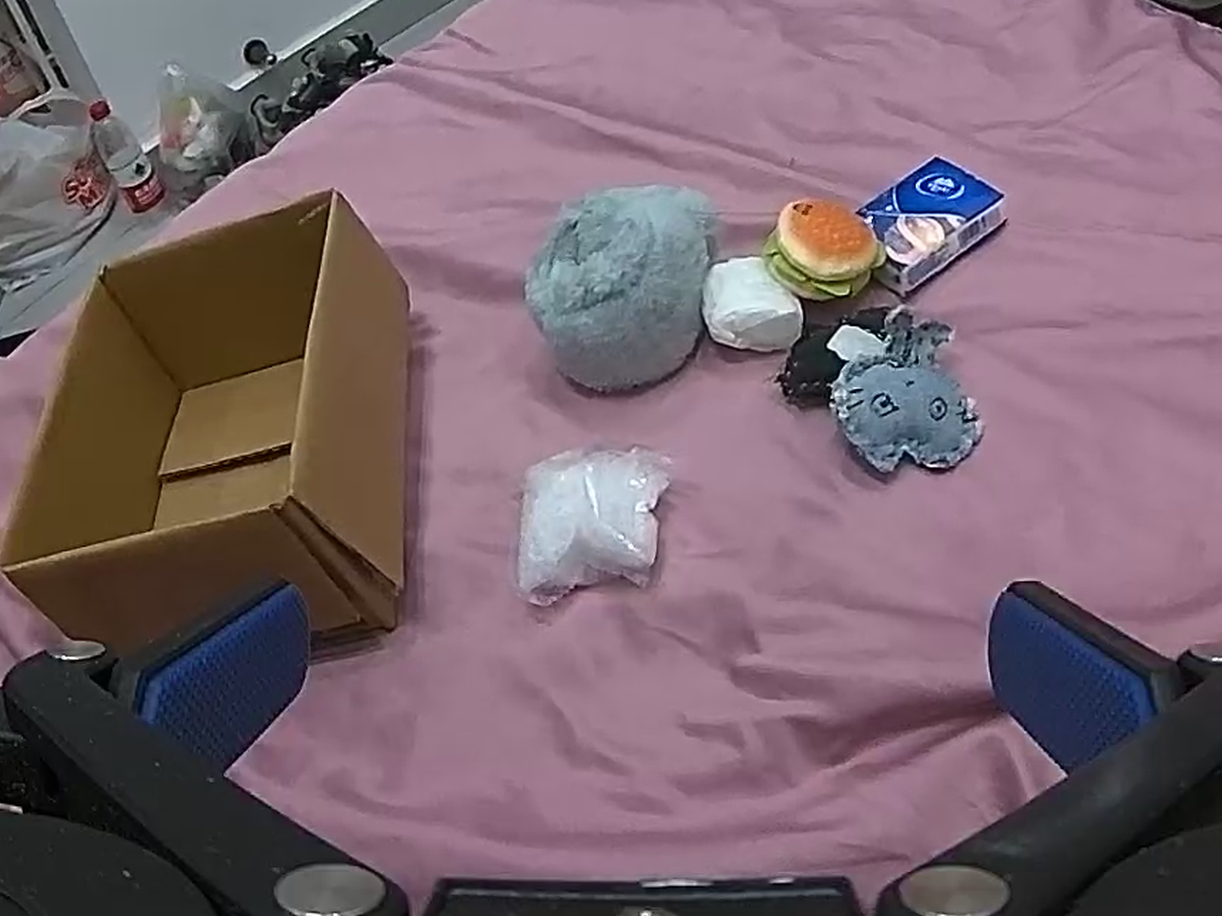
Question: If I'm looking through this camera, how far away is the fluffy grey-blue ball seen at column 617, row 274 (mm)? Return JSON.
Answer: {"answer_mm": 435}

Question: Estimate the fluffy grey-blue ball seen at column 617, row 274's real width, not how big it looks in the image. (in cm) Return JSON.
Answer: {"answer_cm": 7.7}

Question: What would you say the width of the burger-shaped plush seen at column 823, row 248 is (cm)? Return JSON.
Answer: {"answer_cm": 4.8}

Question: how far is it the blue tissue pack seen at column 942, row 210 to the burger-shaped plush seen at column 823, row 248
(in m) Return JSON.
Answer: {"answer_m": 0.071}

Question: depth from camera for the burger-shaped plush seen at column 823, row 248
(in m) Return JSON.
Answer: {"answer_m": 0.456}

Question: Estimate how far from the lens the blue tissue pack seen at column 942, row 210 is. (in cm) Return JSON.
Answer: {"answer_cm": 48.5}

